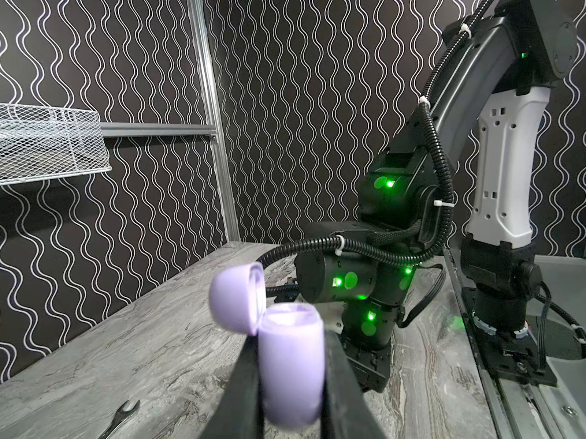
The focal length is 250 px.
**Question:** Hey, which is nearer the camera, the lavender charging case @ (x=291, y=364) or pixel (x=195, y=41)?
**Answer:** the lavender charging case @ (x=291, y=364)

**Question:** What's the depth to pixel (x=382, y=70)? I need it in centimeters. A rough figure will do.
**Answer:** 61 cm

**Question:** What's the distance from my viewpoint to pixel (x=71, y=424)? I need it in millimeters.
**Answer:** 348 mm

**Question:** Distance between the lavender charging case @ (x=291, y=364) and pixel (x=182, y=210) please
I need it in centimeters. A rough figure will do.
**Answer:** 81 cm

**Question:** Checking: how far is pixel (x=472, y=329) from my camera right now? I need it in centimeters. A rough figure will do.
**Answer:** 41 cm

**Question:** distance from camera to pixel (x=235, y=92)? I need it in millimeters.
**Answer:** 830 mm

